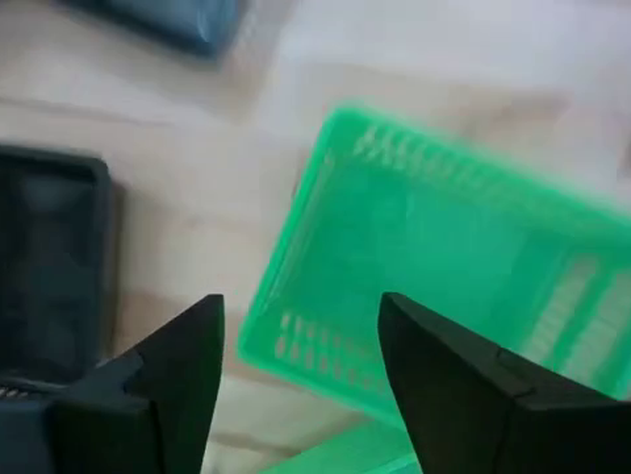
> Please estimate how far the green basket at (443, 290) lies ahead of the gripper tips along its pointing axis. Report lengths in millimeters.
113 mm
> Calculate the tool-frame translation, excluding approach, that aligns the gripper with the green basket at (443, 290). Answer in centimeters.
9.0 cm to the right, 5.3 cm down
